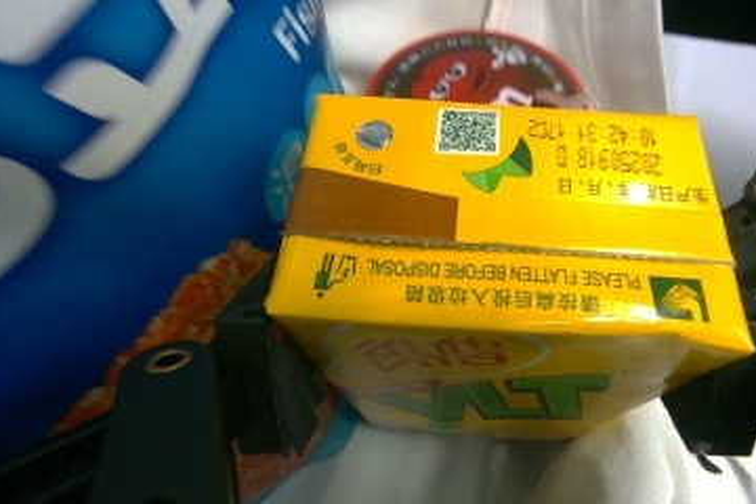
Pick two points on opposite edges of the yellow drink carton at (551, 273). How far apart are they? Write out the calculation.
True size ≈ 5.6 cm
Opposite edges: (278, 257), (735, 285)
Apparent size = √((735 − 278)² + (285 − 257)²) = 458 px
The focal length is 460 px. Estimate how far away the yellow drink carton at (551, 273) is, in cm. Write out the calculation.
Depth = focal length × true size ÷ apparent size = 460 × 5.6 ÷ 458 = 5.6 cm
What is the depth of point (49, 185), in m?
0.046
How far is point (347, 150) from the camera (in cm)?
6.4
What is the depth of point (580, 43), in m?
0.155
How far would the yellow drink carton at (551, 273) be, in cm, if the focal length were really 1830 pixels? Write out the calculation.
Depth = focal length × true size ÷ apparent size = 1830 × 5.6 ÷ 458 = 22.4 cm
